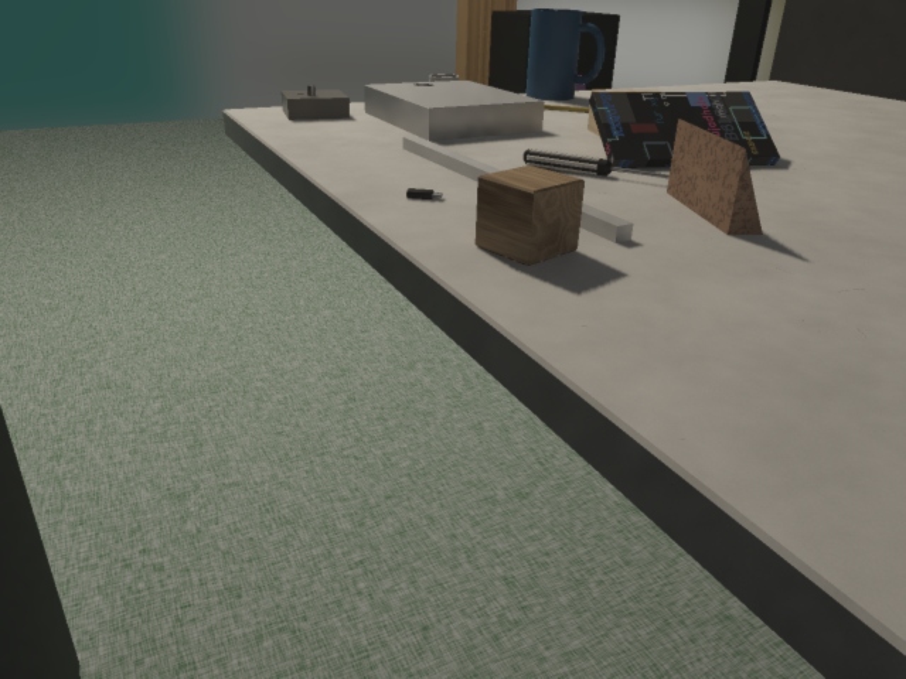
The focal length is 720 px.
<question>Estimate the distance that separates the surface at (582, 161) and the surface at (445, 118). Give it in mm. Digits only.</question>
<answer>171</answer>
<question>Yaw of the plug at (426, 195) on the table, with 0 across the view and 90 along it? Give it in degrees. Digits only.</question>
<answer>10</answer>
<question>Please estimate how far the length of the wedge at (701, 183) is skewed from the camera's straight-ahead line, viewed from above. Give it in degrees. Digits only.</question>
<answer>8</answer>
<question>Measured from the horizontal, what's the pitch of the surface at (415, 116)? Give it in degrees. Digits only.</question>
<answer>90</answer>
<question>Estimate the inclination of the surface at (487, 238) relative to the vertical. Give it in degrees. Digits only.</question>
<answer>0</answer>
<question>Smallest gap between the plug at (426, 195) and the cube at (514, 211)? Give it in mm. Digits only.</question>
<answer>86</answer>
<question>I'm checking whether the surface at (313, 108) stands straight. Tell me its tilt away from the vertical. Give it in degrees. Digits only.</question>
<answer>0</answer>
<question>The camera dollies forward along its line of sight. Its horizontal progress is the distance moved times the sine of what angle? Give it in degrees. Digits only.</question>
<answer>63</answer>
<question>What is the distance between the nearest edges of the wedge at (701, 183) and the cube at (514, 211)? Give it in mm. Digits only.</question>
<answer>109</answer>
